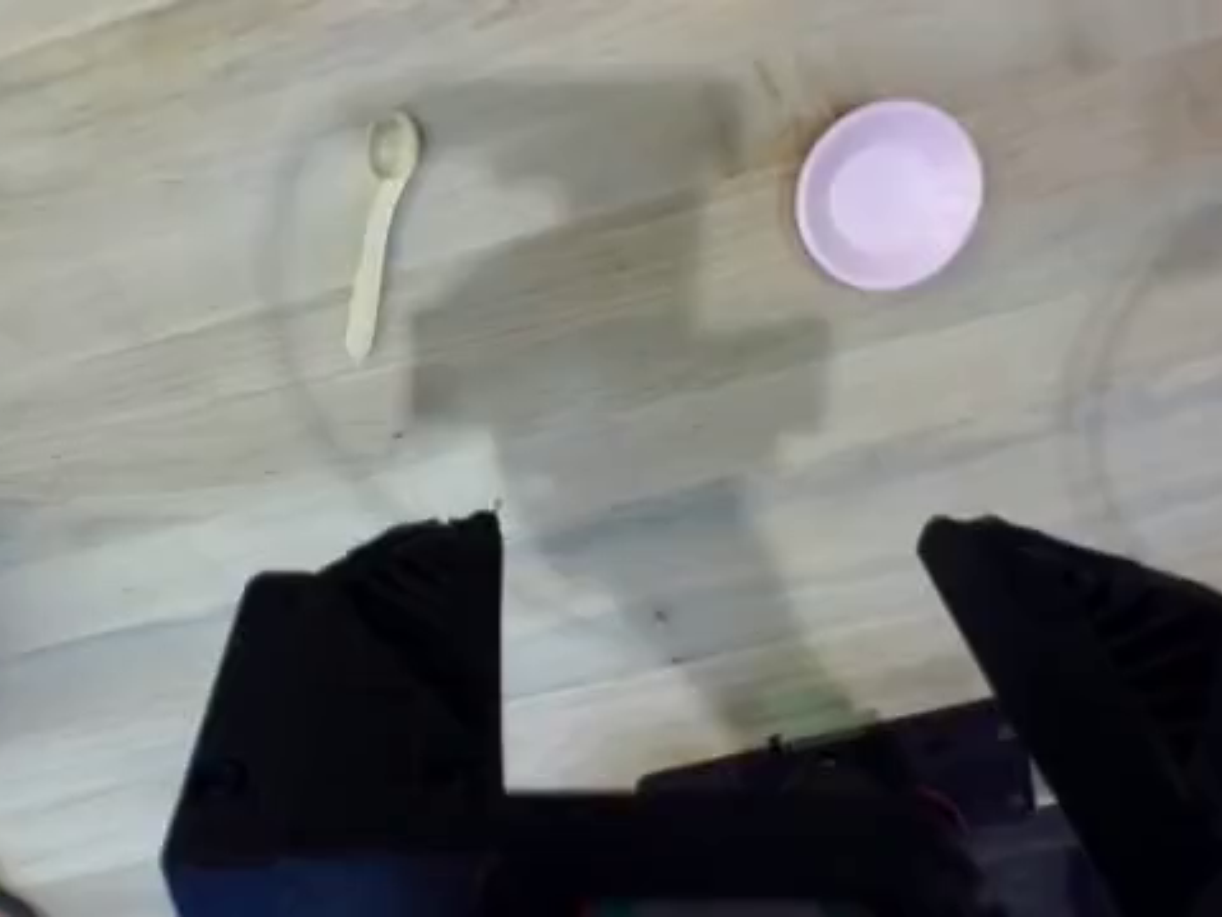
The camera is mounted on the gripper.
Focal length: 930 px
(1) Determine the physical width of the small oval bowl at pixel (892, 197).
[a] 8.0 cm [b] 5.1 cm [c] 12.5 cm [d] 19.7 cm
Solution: a
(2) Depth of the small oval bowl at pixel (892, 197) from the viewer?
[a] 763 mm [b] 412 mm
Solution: b
